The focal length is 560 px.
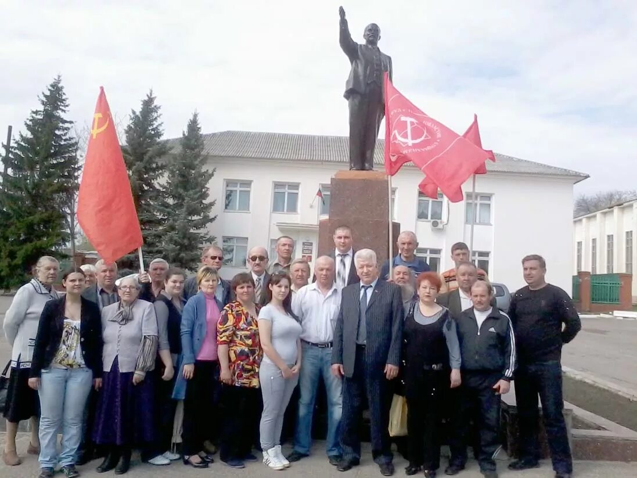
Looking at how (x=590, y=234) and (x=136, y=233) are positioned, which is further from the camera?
(x=590, y=234)

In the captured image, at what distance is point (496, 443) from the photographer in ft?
14.1

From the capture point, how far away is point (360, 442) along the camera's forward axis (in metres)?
4.57

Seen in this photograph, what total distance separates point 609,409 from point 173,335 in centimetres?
540

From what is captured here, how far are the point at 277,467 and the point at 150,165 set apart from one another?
2114 cm

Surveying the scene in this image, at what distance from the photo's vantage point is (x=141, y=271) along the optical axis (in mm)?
4875

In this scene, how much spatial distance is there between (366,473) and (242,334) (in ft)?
4.70

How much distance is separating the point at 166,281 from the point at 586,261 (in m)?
40.8

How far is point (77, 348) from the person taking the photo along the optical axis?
4.14m

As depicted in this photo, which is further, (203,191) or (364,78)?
(203,191)

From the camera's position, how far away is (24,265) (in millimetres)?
23703

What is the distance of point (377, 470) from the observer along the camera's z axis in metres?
4.36

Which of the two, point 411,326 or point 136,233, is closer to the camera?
point 411,326

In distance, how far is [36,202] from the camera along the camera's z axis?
980 inches

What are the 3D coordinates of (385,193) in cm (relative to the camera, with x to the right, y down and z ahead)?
(82, -56, 678)

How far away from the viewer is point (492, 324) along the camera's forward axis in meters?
4.30

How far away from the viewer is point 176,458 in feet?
14.8

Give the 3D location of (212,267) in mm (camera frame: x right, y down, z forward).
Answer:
(-914, 246, 4816)

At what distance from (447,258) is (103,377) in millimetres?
22511

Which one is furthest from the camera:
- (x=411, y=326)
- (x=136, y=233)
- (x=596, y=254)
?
(x=596, y=254)

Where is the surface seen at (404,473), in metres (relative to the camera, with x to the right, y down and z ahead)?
(0.66, 1.81, 4.30)

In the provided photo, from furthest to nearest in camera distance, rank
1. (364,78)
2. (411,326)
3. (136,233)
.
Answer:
(364,78), (136,233), (411,326)

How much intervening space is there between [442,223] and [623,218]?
16296mm
